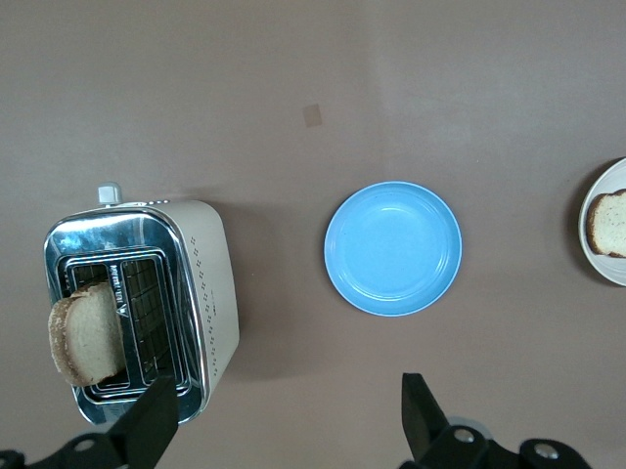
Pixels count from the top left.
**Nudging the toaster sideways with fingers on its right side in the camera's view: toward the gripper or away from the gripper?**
away from the gripper

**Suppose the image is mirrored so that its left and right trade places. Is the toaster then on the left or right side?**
right

